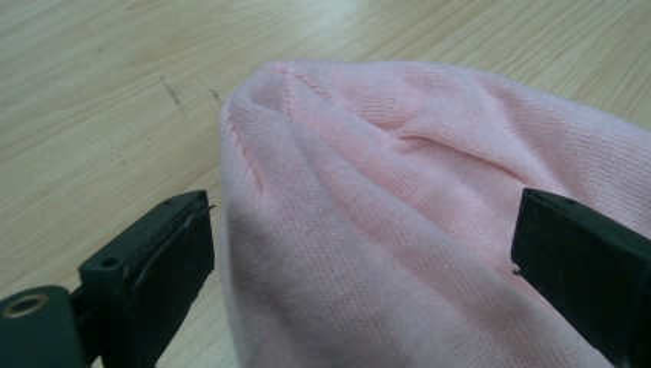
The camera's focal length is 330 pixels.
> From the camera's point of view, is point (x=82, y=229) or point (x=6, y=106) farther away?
Point (x=6, y=106)
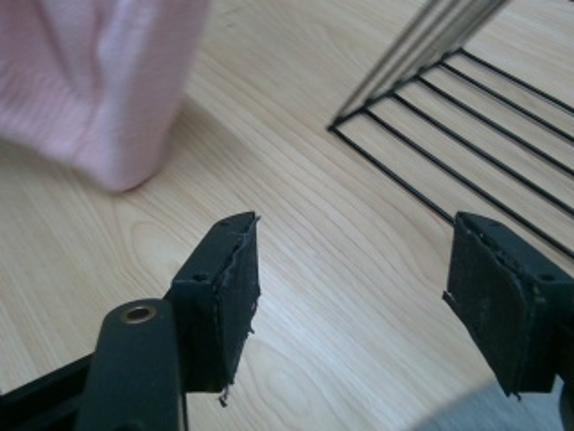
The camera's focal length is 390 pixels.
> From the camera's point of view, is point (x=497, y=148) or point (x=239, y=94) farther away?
Point (x=239, y=94)
